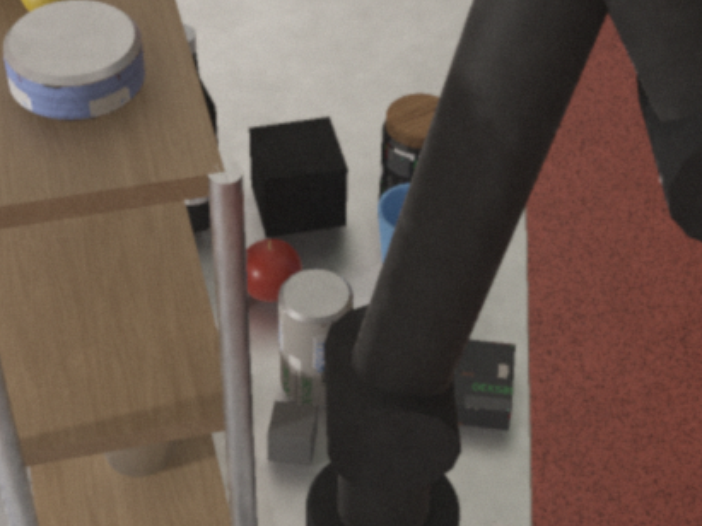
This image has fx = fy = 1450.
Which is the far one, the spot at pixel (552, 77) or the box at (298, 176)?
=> The box at (298, 176).
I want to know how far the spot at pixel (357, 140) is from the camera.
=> 5.3 feet.
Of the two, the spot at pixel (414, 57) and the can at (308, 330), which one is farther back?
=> The spot at pixel (414, 57).
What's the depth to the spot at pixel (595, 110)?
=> 9.6 feet.
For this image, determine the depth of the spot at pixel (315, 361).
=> 4.2 feet.
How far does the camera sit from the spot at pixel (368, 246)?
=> 4.9 feet.
